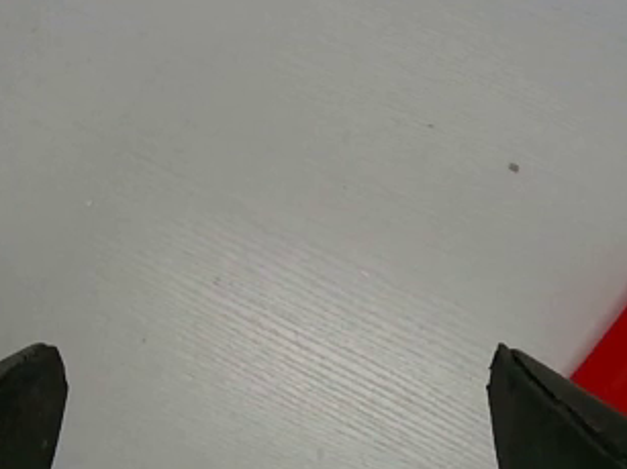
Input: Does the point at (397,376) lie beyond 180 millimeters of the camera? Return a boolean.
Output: true
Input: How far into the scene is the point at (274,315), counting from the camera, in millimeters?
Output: 450 millimeters
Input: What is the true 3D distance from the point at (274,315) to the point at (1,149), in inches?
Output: 7.7 inches
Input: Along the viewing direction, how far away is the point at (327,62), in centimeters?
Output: 50.5 centimeters
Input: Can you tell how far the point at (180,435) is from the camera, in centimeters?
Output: 42.7 centimeters
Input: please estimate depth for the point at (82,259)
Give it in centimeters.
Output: 46.1 centimeters
